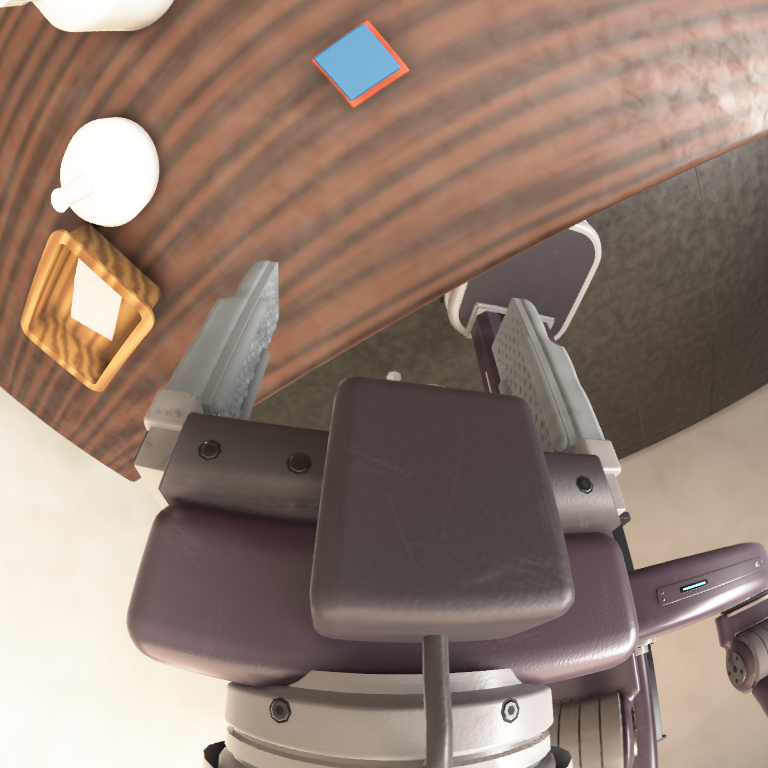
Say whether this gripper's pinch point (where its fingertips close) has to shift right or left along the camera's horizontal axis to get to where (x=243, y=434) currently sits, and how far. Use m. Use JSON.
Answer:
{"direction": "left", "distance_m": 0.031}

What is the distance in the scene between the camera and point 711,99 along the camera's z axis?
0.233 meters

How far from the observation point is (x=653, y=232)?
3.511ft

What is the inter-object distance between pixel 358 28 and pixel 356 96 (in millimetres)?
62

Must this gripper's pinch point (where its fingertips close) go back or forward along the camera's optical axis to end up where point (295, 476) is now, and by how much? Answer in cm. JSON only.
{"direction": "back", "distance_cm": 8.8}

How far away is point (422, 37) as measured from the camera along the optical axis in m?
0.249

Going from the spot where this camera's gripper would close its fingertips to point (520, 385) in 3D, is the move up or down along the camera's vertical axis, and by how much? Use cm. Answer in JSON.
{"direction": "down", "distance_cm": 3.3}

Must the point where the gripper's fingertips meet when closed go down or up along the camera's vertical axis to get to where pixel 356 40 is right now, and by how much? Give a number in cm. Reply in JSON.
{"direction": "up", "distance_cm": 24.2}

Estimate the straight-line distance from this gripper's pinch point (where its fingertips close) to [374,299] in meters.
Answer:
0.320

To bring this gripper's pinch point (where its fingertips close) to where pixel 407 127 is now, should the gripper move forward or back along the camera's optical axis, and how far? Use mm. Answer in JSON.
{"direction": "forward", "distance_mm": 162}

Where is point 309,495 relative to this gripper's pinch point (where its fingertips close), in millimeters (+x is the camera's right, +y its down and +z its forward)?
(-17, 52, -90)

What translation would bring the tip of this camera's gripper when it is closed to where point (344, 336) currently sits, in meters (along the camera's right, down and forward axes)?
(-0.057, -0.031, 0.353)

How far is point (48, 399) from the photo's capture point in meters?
0.626

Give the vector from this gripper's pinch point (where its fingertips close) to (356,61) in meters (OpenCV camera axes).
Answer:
(-0.026, -0.228, 0.077)

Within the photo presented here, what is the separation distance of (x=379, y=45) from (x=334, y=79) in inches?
1.87

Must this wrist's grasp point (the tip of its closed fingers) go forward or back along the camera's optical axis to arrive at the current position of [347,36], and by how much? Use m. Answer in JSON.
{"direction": "forward", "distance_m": 0.060}

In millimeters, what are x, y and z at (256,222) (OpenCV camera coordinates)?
(-145, -183, 391)

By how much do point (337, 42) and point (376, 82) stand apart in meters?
0.049

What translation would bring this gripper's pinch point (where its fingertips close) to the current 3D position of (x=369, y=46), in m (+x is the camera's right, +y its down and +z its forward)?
(-0.015, -0.238, 0.067)

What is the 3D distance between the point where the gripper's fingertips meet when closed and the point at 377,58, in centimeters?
24.2
